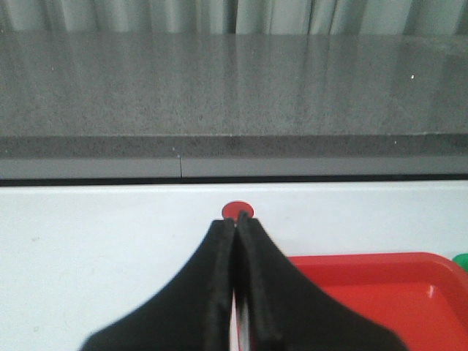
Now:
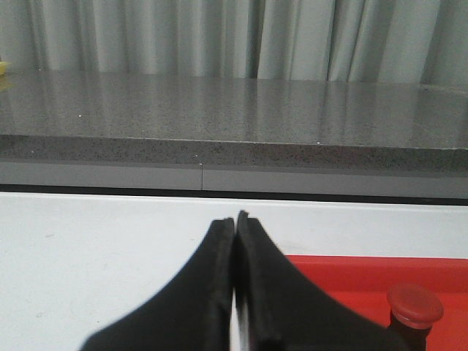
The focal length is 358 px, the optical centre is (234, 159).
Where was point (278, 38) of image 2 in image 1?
out of view
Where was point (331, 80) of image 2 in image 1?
[313, 32]
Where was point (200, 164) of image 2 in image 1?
[178, 156]
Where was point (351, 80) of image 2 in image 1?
[333, 32]
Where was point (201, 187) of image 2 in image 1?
[179, 174]
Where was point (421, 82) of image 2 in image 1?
[404, 34]
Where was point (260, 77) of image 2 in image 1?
[239, 31]
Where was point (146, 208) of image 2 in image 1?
[128, 202]
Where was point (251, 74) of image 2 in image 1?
[230, 26]
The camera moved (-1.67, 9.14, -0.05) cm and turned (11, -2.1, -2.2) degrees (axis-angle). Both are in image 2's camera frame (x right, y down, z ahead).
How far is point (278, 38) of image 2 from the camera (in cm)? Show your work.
Match in image 1: out of view, so can't triangulate
Estimated depth ≈ 108.1 cm
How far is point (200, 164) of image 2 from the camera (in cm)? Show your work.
Match in image 1: (178, 156)
Lens distortion: small
Corrected for the turn = (178, 156) rotated by (-11, 2.1, 2.2) degrees = (189, 223)
Shift in y = 223 − 164 = 59 px
Pixels from centre = 223 − 159 = 64 px
Depth = (focal length × move down − pixels from centre × move ahead) / shift = (358 × 9.14 − 64 × (-0.05)) / 59 = (3272.12 − (-3.2)) / 59 = 3275.32 / 59 = 55.5 cm
